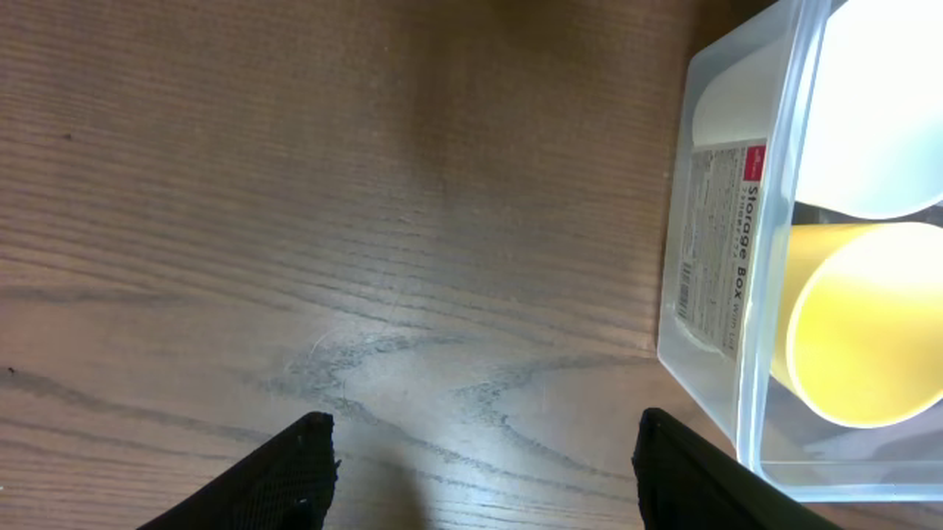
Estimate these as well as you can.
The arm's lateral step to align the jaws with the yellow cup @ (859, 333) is 16.2cm right.
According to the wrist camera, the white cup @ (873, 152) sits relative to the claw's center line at 3.4cm up.
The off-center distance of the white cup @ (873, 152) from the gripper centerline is 14.2cm right.
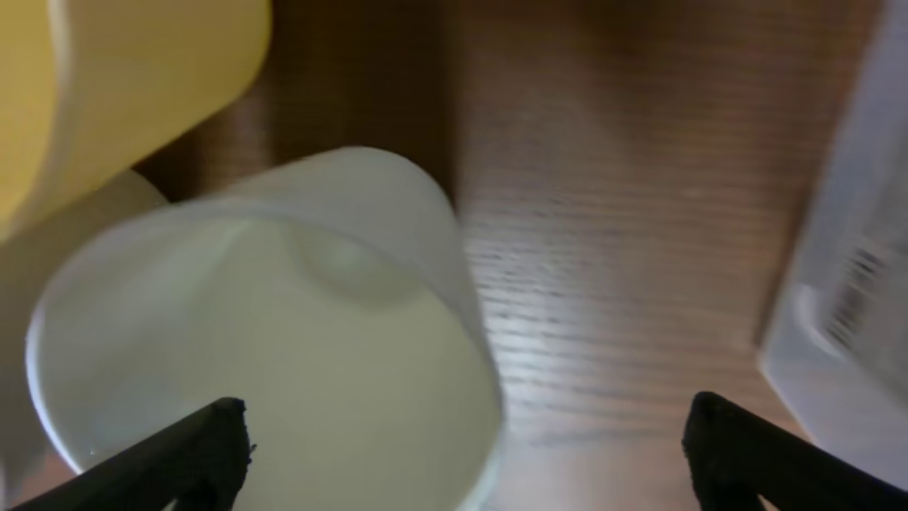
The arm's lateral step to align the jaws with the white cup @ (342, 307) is 3.8cm left.
